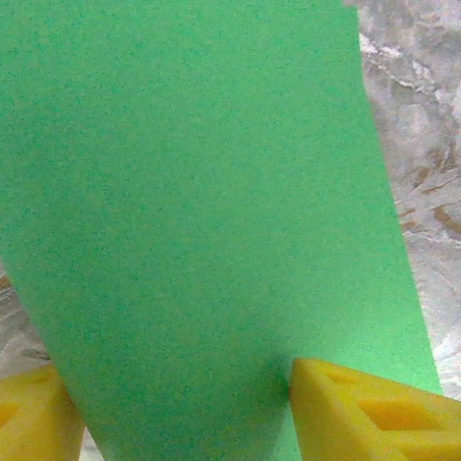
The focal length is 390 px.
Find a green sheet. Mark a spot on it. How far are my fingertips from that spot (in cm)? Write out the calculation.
Where the fingertips would meet: pixel (188, 381), depth ~ 9.3 cm
Green sheet: pixel (168, 162), depth ~ 8.0 cm
Ahead = object depth - fingertip depth = 8.0 - 9.3 = -1.3 cm
Right of the fingertips ~ -0.4 cm
Down from the fingertips ~ -5.0 cm
Total distance = sqrt(ahead**2 + right**2 + down**2) = sqrt((-1.3)**2 + (-0.4)**2 + (-5.0)**2) = 5.2 cm
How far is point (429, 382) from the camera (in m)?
0.115
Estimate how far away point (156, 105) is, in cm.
7.8
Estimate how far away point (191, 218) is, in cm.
8.3
